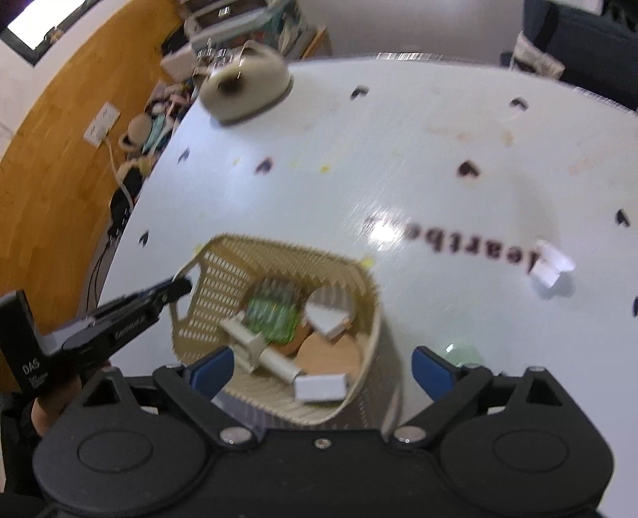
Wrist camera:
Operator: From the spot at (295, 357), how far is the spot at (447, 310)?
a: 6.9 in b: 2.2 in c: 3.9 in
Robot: a
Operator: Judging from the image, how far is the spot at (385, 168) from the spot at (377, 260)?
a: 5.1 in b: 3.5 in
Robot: a
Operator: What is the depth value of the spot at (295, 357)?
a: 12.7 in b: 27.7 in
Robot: a
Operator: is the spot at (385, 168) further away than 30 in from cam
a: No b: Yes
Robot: a
